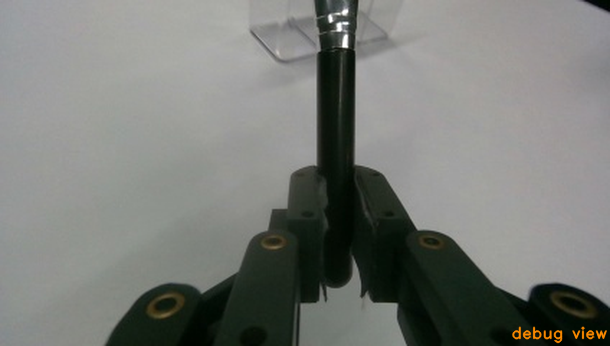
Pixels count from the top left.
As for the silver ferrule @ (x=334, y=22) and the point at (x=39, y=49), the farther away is the point at (x=39, y=49).
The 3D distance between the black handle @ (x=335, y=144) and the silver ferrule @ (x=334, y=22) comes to 0.031 m.
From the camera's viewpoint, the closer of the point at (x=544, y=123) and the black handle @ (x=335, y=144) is the black handle @ (x=335, y=144).
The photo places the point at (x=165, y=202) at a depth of 0.163 m.
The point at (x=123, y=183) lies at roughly 0.166 m from the camera.
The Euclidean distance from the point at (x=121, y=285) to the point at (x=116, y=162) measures 0.071 m.
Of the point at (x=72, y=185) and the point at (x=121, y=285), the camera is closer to the point at (x=121, y=285).
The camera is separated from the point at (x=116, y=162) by 0.173 m.
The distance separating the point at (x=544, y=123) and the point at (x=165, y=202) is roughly 0.292 m.
